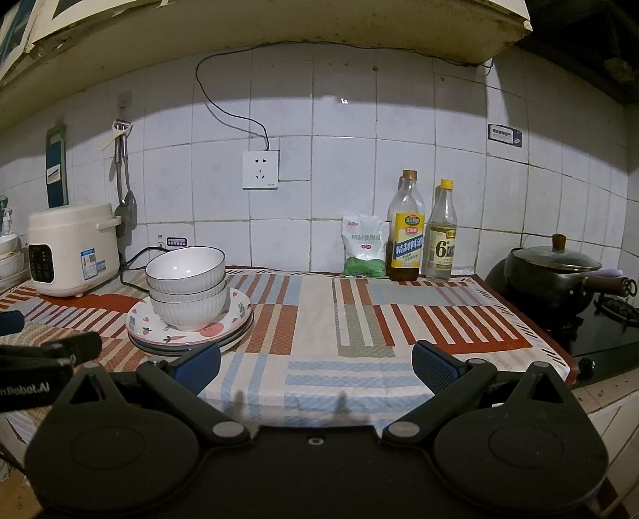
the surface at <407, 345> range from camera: 42.3 cm.
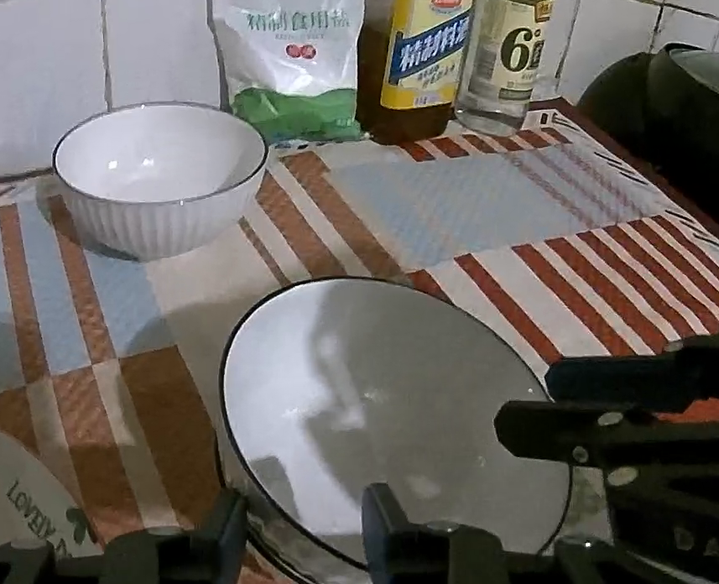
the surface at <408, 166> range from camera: 46.5 cm.
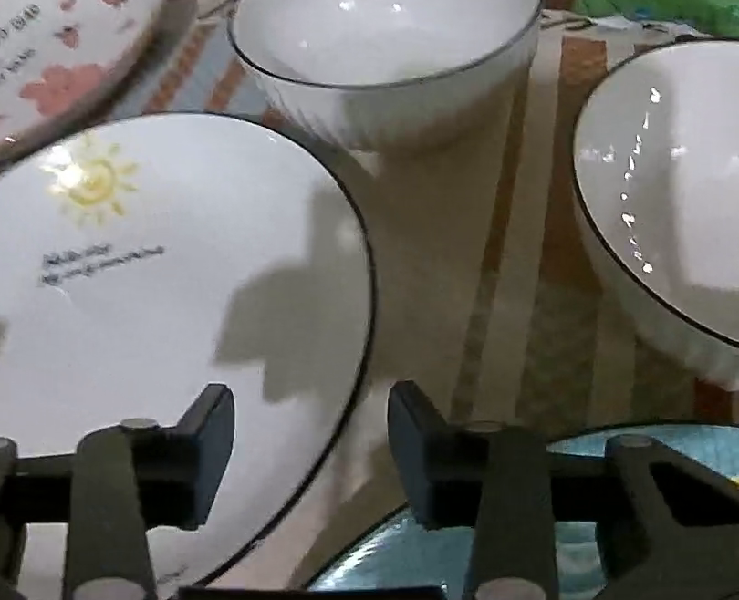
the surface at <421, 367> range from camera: 21.2 cm.
